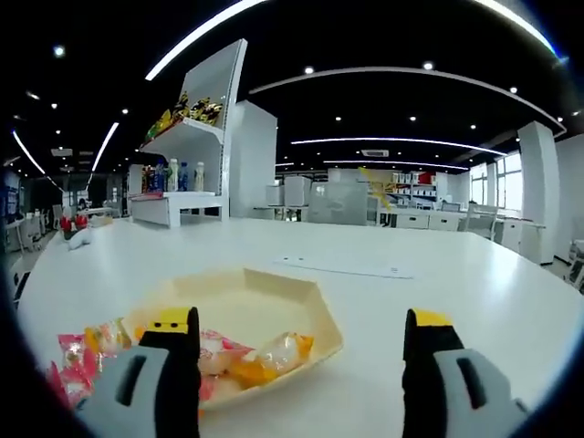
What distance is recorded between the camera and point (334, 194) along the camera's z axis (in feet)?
4.70

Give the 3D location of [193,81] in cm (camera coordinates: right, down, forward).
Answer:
(-87.1, -113.7, 109.1)

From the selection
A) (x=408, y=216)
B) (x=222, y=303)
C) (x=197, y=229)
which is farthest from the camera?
(x=408, y=216)

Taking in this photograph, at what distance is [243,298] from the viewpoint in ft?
0.76

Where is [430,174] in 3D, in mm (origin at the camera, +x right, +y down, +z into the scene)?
(3723, -1310, 4515)

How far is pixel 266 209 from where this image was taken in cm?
266.7

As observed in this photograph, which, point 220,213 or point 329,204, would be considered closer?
point 220,213

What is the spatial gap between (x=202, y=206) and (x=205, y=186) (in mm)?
188

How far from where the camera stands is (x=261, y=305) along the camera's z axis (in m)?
0.22

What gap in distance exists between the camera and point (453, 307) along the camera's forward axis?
0.610 ft

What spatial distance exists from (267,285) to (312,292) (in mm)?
67

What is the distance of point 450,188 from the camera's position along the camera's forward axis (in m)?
4.27

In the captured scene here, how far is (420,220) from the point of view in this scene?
73.86 inches

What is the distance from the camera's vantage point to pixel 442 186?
435.8cm

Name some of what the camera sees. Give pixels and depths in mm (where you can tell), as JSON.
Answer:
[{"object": "bowl", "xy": [315, 301], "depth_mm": 198}, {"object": "desk", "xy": [474, 283]}]

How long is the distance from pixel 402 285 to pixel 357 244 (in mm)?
291

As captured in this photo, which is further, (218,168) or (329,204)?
(329,204)

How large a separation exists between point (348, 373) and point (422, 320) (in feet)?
0.29
